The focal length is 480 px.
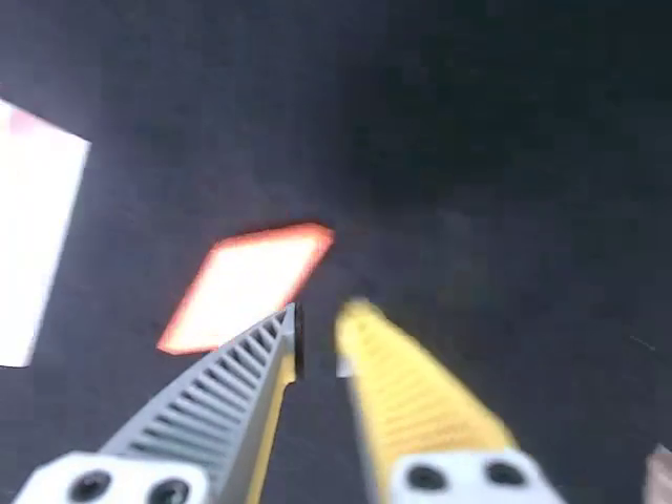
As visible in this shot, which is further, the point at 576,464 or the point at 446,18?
the point at 576,464

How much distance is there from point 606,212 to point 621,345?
0.052 metres

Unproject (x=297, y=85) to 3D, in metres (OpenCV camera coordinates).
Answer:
(-0.008, -0.047, 0.140)

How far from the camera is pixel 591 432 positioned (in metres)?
0.186

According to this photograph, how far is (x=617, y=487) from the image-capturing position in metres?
0.197

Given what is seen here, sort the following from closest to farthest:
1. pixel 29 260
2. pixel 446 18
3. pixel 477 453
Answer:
pixel 477 453, pixel 446 18, pixel 29 260

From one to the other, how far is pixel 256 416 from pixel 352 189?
8.0 cm

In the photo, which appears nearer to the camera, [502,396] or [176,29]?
[176,29]

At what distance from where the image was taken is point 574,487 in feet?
0.650

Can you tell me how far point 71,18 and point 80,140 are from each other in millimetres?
34

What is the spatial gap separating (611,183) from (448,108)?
0.057 metres

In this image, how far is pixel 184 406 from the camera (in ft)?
0.300

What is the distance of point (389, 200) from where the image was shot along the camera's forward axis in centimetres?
15.3

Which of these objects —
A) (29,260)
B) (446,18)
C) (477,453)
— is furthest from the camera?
(29,260)

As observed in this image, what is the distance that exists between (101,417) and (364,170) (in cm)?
14.5

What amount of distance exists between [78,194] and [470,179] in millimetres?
125

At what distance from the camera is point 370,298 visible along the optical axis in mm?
167

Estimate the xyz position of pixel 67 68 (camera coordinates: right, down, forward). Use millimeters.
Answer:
(-75, -52, 139)

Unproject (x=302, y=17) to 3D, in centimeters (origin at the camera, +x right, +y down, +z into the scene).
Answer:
(-0.6, -6.3, 13.3)

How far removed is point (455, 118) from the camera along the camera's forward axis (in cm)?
14.3

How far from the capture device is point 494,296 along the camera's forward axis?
0.166m

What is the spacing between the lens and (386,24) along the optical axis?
13.3 cm

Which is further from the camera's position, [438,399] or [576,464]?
[576,464]
